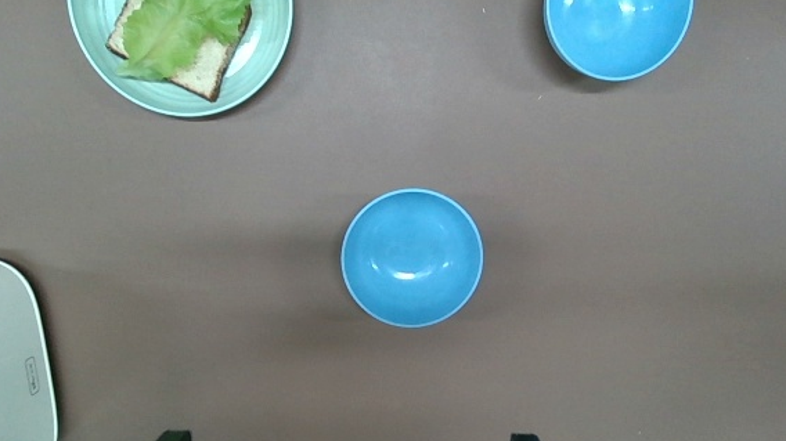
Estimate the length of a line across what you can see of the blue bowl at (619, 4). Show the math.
Physical size ~ 13.1 cm
Opposite edges: (545, 0), (692, 0)
Size in pixels = 692 - 545 = 147 px
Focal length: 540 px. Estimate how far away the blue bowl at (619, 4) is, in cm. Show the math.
Depth = focal length * physical size / size in pixels = 540 * 13.1 / 147 = 48.1 cm
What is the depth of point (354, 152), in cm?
53.3
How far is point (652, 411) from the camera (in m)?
0.60
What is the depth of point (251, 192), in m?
0.54
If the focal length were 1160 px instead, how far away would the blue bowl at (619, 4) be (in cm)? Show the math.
Depth = focal length * physical size / size in pixels = 1160 * 13.1 / 147 = 103.4 cm
